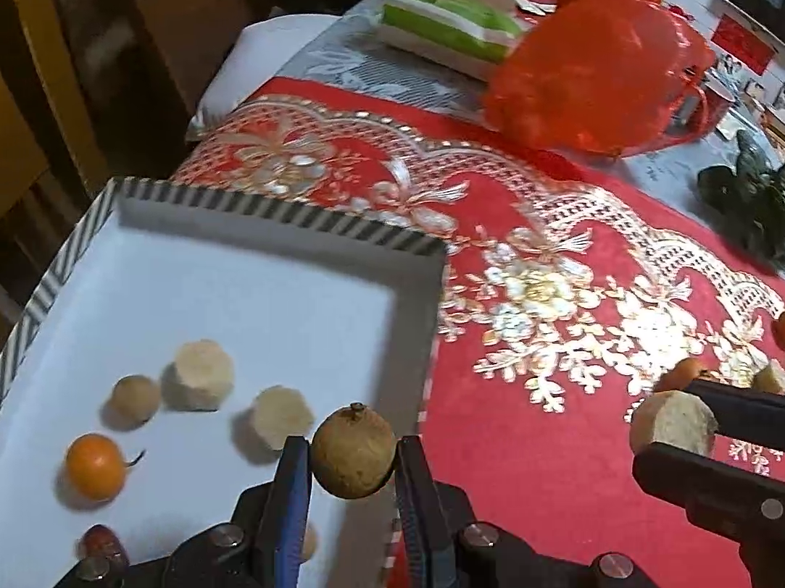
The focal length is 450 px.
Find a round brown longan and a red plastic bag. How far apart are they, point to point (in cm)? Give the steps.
Round brown longan: pixel (355, 453), depth ≈ 10.9 cm
Red plastic bag: pixel (596, 72), depth ≈ 28.7 cm
Gap in the image plane ≈ 32.4 cm
Depth gap = 28.7 − 10.9 = 17.8 cm
Total distance = √(gap in the image plane² + depth gap²) = √(32.4² + 17.8²) = 37.0 cm
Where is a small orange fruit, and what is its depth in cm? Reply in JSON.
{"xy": [96, 466], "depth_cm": 17.8}
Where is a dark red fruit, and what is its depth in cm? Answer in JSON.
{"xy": [101, 544], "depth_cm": 17.0}
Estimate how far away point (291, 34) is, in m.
0.699
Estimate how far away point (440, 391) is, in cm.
24.3
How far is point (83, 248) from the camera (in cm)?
24.5
